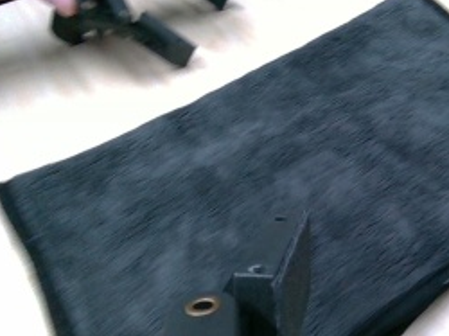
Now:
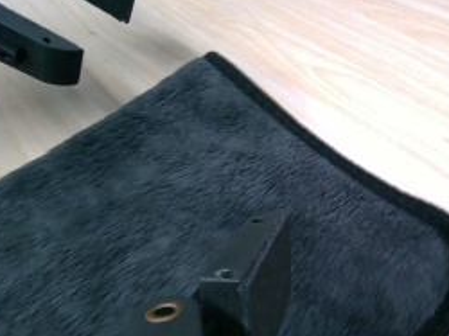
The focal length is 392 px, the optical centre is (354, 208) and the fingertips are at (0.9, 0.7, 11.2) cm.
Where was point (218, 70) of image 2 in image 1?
out of view
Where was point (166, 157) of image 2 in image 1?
[385, 53]
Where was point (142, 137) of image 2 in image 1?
[368, 39]
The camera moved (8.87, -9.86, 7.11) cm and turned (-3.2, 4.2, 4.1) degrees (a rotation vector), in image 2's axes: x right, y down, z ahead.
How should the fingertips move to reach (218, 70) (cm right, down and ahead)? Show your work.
In image 1: out of view, so can't triangulate
Estimated depth: about 20.9 cm
Right of the camera = (x - centre x) * depth / focal length = (218 - 354) * 20.9 / 392 = -7.3 cm
Down from the camera = (y - centre y) * depth / focal length = (70 - 208) * 20.9 / 392 = -7.4 cm
Offset = (right, down, depth) - fingertips = (-7.3, -7.4, 20.9) - (0.9, 0.7, 11.2) = (-8.2, -8.1, 9.7) cm
If I closed now, would that point be between the fingertips? no
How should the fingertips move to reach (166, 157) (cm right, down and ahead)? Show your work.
In image 1: (385, 53)
Lens distortion: small
Corrected for the turn = (385, 53) rotated by (3.2, -4.2, -4.1) degrees = (344, 27)
Parallax in x = 344 - 166 = 178 px
Pixels from centre = 344 - 354 = -10 px
Depth = (focal length * move right - pixels from centre * move ahead) / parallax = (392 * 8.87 - (-10) * 7.11) / 178 = (3477.04 - (-71.1)) / 178 = 3548.14 / 178 = 19.9 cm
Right of the camera: about -9.7 cm
Down from the camera: about -2.6 cm
Offset = (right, down, depth) - fingertips = (-9.7, -2.6, 19.9) - (0.9, 0.7, 11.2) = (-10.6, -3.3, 8.7) cm
If I closed now, would that point be between the fingertips? no
